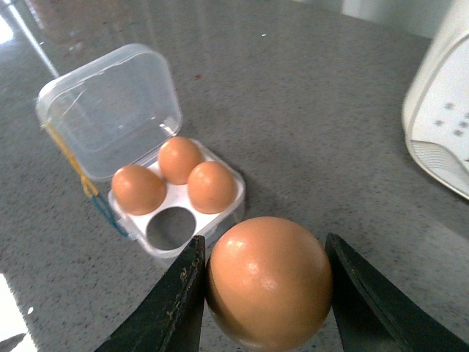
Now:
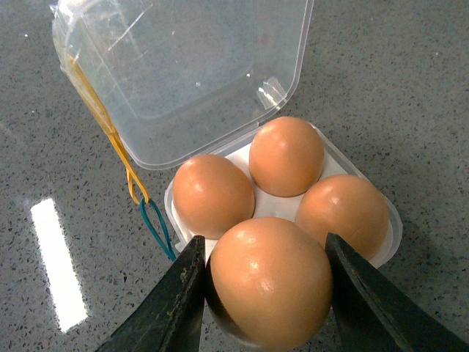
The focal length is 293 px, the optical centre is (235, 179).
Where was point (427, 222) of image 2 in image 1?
[275, 187]
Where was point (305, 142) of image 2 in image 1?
[187, 149]
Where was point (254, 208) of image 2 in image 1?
[165, 194]
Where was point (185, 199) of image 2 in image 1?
[119, 191]
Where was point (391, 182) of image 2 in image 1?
[255, 168]
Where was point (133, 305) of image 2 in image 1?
[96, 272]
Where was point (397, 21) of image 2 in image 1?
[260, 69]
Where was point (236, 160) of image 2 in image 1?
[152, 168]
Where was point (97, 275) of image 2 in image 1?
[69, 261]
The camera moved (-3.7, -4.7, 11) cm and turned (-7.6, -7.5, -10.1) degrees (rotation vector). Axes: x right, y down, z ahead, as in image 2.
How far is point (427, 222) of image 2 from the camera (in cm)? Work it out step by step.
In image 1: (275, 187)
Lens distortion: small
Corrected for the turn = (275, 187) rotated by (7.6, 7.5, 10.1) degrees = (316, 158)
Parallax in x = 316 - 427 = -111 px
Pixels from centre = 316 - 235 = 81 px
Depth = (focal length × move right - pixels from centre × move ahead) / parallax = (293 × (-3.7) - 81 × 11) / (-111) = (-1084.1 - 891) / (-111) = -1975.1 / (-111) = 17.8 cm
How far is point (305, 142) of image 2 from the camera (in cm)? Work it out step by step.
In image 1: (187, 149)
Lens distortion: small
Corrected for the turn = (187, 149) rotated by (7.6, 7.5, 10.1) degrees = (234, 105)
Parallax in x = 234 - 305 = -71 px
Pixels from centre = 234 - 235 = -1 px
Depth = (focal length × move right - pixels from centre × move ahead) / parallax = (293 × (-3.7) - (-1) × 11) / (-71) = (-1084.1 - (-11)) / (-71) = -1073.1 / (-71) = 15.1 cm
